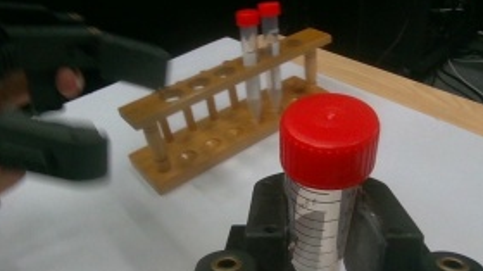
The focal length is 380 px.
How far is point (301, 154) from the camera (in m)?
0.063
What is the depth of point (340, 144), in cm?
6.1
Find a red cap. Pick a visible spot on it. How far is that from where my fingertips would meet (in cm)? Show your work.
Where the fingertips would meet: at (310, 208), depth ≈ 11.2 cm
Red cap: at (330, 125), depth ≈ 6.3 cm
Forward = object depth - fingertip depth = 6.3 - 11.2 = -4.9 cm
Right of the fingertips ≈ 0.0 cm
Down from the fingertips ≈ -1.7 cm
Distance = √(forward² + right² + down²) = √((-4.9)² + 0.0² + (-1.7)²) = 5.2 cm
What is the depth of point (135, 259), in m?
0.314
